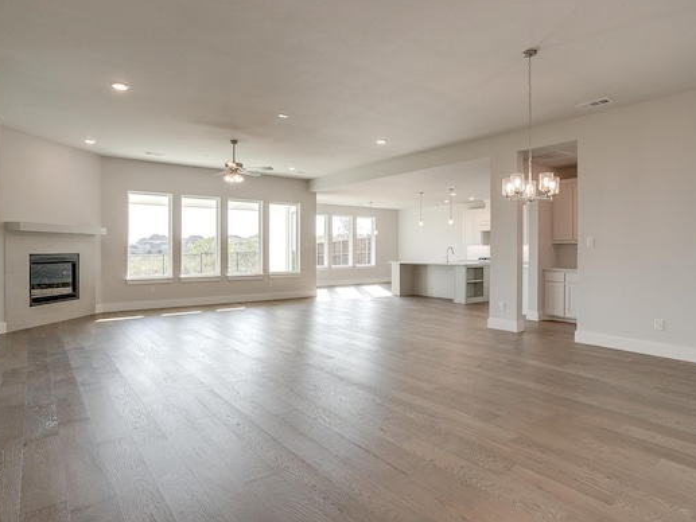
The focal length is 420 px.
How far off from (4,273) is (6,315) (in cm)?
63

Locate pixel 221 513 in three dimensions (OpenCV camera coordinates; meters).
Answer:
(-0.59, 1.18, 2.01)

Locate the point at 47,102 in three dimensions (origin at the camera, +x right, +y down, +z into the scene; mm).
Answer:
(-3658, -1931, 5102)

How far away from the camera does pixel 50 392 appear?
146 inches

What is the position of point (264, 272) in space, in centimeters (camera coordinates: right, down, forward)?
(-205, 27, 1040)

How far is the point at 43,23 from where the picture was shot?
3259 millimetres

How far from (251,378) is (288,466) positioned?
1.72 m

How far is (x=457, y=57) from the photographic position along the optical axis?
149 inches

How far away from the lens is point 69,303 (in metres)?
7.48

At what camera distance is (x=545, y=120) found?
5691 mm

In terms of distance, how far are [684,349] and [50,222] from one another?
9231mm

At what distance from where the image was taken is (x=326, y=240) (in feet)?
46.6

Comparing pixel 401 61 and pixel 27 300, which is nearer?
pixel 401 61

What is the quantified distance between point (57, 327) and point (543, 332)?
7.53 metres

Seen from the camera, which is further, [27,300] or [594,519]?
[27,300]

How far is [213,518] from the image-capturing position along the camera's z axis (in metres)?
1.96

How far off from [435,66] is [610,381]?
3.43m

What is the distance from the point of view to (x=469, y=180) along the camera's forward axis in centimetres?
922

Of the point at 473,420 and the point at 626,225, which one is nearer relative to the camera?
the point at 473,420

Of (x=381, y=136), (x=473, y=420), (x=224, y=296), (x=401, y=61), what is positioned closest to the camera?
(x=473, y=420)

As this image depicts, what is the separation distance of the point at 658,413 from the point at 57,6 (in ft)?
17.7

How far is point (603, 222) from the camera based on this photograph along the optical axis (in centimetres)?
545

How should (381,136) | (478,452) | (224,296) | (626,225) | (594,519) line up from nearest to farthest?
(594,519)
(478,452)
(626,225)
(381,136)
(224,296)
